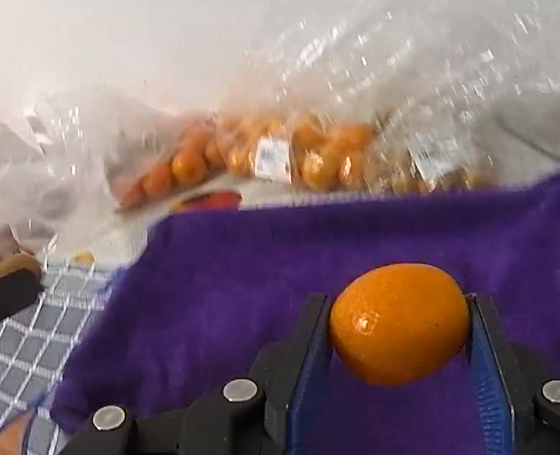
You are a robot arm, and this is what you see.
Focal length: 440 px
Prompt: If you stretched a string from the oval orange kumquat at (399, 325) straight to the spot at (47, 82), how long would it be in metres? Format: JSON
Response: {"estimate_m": 0.735}

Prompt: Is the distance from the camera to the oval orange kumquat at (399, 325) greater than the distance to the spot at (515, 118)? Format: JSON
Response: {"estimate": false}

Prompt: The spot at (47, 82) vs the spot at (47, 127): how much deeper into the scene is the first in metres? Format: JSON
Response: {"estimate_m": 0.244}

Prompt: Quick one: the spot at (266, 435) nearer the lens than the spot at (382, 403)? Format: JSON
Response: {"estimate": true}

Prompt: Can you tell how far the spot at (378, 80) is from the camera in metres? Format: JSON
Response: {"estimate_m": 0.369}

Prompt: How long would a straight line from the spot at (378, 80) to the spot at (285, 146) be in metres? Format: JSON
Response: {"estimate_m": 0.107}

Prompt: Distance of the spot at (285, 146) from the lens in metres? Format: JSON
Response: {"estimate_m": 0.416}

